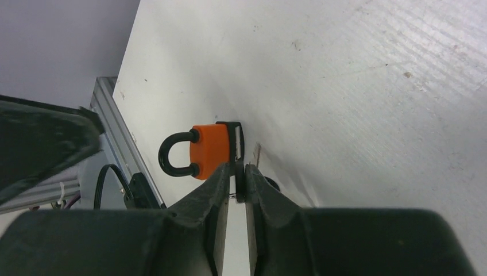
L/R offset from the jaws to the padlock near (217, 145): 0.6 inches left.
fingertip approach offset of the padlock near (217, 145): 1.5 inches.
